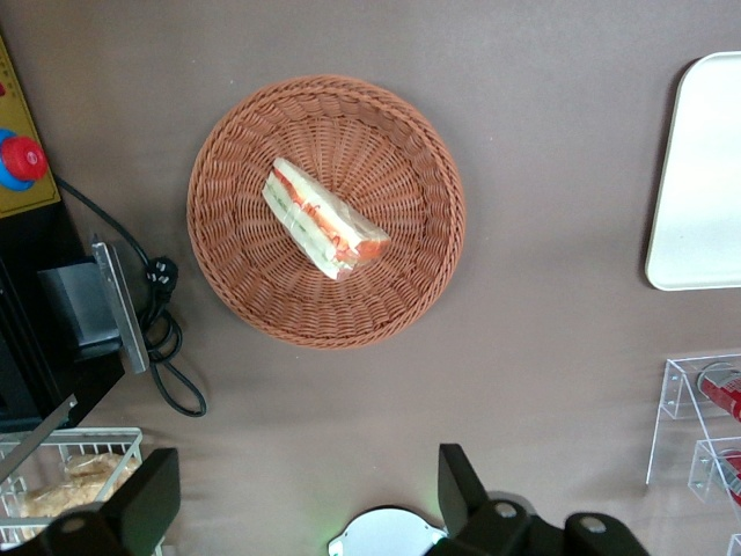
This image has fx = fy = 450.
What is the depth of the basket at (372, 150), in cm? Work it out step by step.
Real span ≈ 28.5 cm
Opposite edges: (188, 211), (463, 211)
Span in pixels = 463 - 188 = 275 px
Distance = focal length · real span / span in pixels = 450 · 28.5 / 275 = 46.6 cm
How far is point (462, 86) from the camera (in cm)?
46.1
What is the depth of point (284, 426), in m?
0.60
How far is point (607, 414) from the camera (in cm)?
59.8
